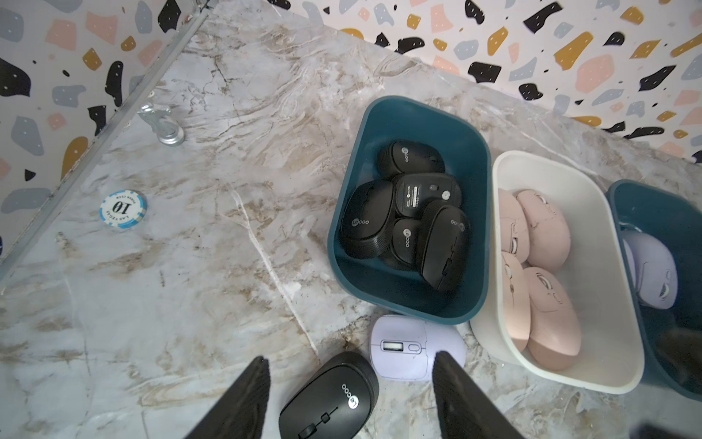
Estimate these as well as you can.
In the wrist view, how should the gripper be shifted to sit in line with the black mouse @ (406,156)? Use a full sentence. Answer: To center the black mouse @ (406,156) on the tool axis, the gripper moves 7.8 centimeters to the right and 2.1 centimeters up.
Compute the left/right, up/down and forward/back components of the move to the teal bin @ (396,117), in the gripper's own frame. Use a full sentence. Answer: The TCP reaches the teal bin @ (396,117) after a tool-frame translation of 6.6 centimeters to the right, 6.3 centimeters up and 29.1 centimeters forward.
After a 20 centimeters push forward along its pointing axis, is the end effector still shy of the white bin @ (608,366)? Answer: No.
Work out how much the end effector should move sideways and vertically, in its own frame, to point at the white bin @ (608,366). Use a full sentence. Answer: To line the gripper up with the white bin @ (608,366) in its own frame, it should move 27.7 centimeters to the right and 15.1 centimeters down.
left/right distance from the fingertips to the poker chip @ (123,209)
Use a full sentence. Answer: The sideways correction needed to align the end effector with the poker chip @ (123,209) is 24.1 centimeters to the left.
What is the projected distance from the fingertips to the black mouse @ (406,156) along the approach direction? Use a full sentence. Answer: Only counting the approach direction, the black mouse @ (406,156) is forward of the fingertip plane by 26.5 centimeters.
